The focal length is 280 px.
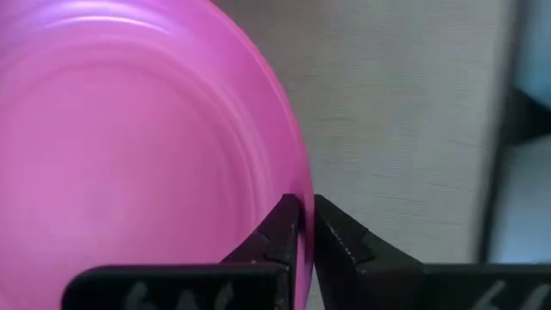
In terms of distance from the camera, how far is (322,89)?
0.541 ft

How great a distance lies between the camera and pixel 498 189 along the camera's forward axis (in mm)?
203

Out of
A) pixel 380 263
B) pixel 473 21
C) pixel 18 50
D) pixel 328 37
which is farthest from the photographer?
pixel 473 21

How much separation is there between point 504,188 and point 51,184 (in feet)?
0.940

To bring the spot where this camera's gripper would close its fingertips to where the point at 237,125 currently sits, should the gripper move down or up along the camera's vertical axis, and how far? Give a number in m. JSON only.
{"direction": "up", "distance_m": 0.034}

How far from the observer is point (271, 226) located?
7.6 cm

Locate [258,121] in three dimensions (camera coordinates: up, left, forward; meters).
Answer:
(0.016, 0.008, 0.123)

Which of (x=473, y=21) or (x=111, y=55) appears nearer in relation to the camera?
(x=111, y=55)

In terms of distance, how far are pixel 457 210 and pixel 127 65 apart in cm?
22.1

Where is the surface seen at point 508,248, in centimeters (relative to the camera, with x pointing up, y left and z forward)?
(-6.9, -17.4, 20.9)

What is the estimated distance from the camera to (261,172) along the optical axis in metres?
0.126

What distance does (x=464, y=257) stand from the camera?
19.8 centimetres

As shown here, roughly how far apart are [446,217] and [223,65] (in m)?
0.174

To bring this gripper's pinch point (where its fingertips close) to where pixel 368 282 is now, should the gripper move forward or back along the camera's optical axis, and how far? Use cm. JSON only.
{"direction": "back", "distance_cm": 5.9}

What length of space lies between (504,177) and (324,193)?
0.467ft

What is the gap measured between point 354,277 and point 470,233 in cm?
18.9

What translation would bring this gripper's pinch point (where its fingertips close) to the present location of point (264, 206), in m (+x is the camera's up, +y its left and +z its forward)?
(-0.003, 0.016, 0.018)

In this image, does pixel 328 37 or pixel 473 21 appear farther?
pixel 473 21

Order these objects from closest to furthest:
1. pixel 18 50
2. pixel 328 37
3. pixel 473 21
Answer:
pixel 18 50 < pixel 328 37 < pixel 473 21

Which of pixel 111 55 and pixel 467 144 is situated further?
pixel 467 144

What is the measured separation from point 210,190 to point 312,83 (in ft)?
0.278

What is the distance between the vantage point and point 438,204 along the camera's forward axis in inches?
7.34

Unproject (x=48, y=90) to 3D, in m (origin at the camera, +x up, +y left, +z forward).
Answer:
(0.032, 0.110, 0.132)

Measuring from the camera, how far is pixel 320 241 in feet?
0.267

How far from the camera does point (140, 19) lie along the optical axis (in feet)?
0.420

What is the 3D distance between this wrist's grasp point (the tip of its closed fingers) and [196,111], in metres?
0.067

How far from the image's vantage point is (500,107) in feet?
0.653
